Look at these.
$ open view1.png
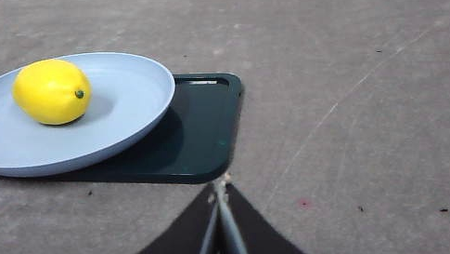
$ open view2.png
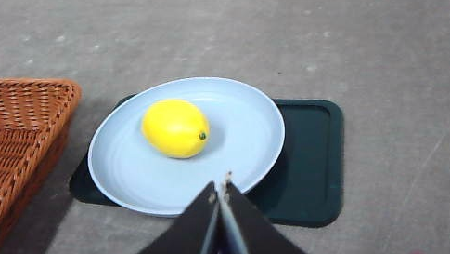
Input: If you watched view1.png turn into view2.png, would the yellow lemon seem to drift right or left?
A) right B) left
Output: A
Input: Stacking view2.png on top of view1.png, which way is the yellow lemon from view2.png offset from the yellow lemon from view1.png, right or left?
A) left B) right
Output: B
